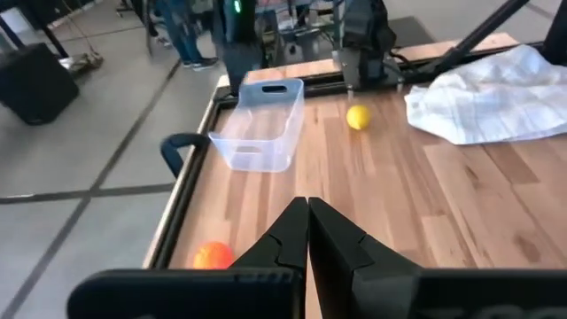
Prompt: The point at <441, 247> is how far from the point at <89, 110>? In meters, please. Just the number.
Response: 3.401

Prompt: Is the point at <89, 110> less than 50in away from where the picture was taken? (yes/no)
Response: No.

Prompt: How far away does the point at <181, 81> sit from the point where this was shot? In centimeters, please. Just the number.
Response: 297.2

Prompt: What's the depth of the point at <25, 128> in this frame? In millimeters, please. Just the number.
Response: 2852

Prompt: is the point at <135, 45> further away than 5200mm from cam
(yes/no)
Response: No.

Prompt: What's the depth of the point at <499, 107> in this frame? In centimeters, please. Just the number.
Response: 48.9

